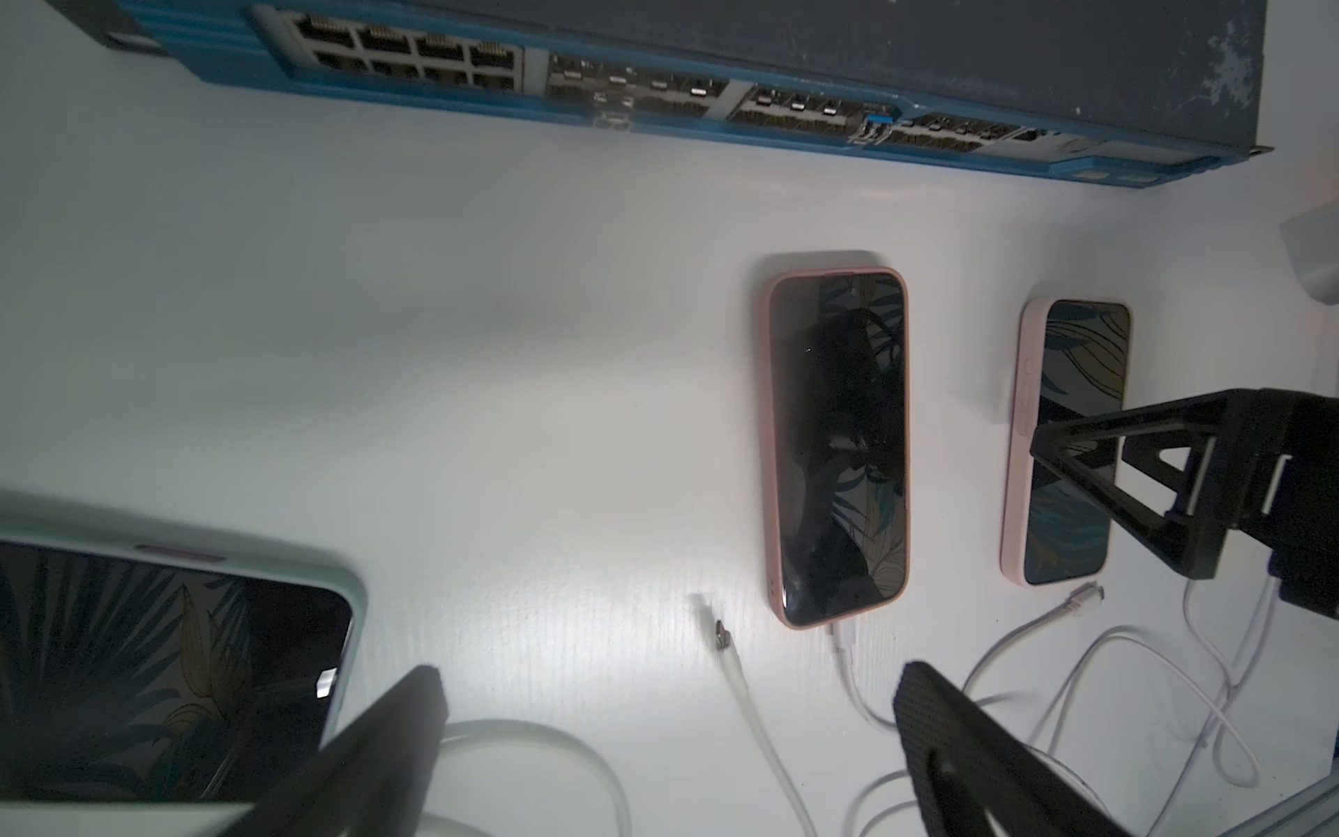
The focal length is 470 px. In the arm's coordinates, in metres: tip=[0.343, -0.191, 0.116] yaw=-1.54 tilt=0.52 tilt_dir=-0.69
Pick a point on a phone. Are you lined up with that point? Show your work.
Phone: at (830, 315)
Where the gripper would land: (583, 532)
Error right in the image ≈ 0.106 m
Error up in the image ≈ 0.081 m
Image right, in the arm's axes = (cos(yaw), sin(yaw)) = (cos(-1.54), sin(-1.54)) = (0.031, -1.000)
Image up, in the arm's axes = (-sin(yaw), cos(yaw)) = (1.000, 0.031)
Move = error right × image right + error up × image up = 0.106 × (0.031, -1.000) + 0.081 × (1.000, 0.031) = (0.084, -0.103) m
Goal = tip + move = (0.343, -0.191) + (0.084, -0.103) = (0.427, -0.294) m
Length of the move = √(0.084² + (-0.103)²) = 0.133 m
Lined up (within 0.02 m)? 0.133 ≥ 0.02, so no
